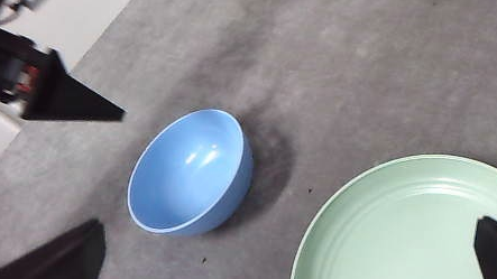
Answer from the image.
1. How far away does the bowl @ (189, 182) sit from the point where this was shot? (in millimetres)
About 536 millimetres.
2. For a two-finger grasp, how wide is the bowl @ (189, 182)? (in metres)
About 0.130 metres.
